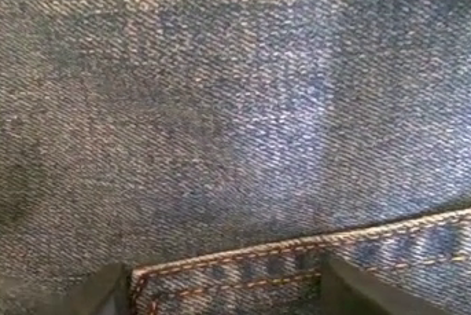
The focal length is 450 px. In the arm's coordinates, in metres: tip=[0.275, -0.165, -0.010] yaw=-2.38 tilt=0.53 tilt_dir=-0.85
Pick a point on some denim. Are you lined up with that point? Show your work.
Denim: pixel (221, 292)
Where the gripper would land: (223, 293)
Error right in the picture ≈ -0.001 m
Error up in the picture ≈ 0.001 m
Picture right, in the arm's axes = (cos(yaw), sin(yaw)) = (cos(-2.38), sin(-2.38)) = (-0.724, -0.690)
Picture up, in the arm's axes = (-sin(yaw), cos(yaw)) = (0.690, -0.724)
Move = error right × picture right + error up × picture up = -0.001 × (-0.724, -0.690) + 0.001 × (0.690, -0.724) = (0.001, 0.000) m
Target = tip + move = (0.275, -0.165) + (0.001, 0.000) = (0.276, -0.165) m
Length of the move = √(0.001² + 0.000²) = 0.001 m
Lined up (within 0.02 m)? 0.001 < 0.02, so yes
